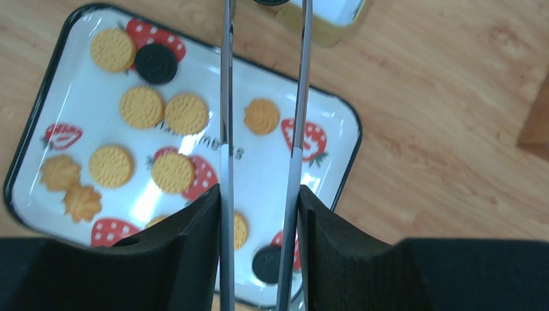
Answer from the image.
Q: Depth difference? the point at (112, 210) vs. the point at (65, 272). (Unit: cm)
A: 28.3
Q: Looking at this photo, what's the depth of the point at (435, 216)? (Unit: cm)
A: 35.0
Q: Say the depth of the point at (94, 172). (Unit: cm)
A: 31.1
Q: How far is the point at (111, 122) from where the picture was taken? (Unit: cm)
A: 31.8
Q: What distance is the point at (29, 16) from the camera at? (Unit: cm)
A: 31.3
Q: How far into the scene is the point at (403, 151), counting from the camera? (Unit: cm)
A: 34.4
